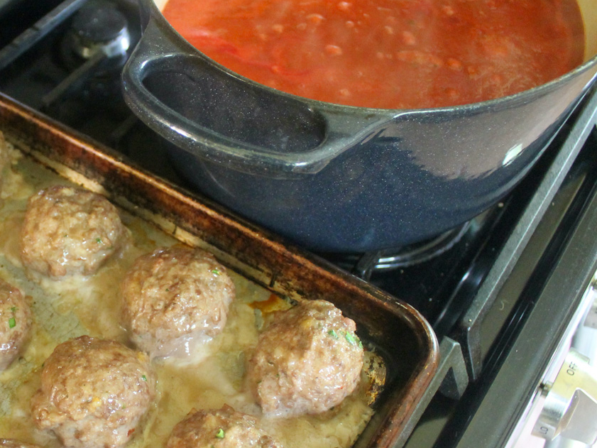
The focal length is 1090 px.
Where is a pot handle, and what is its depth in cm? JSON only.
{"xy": [236, 113], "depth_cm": 58.5}
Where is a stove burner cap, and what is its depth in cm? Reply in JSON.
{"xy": [99, 30], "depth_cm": 80.9}
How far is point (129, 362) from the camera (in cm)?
61.7
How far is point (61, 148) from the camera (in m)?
0.717
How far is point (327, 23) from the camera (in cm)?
65.1
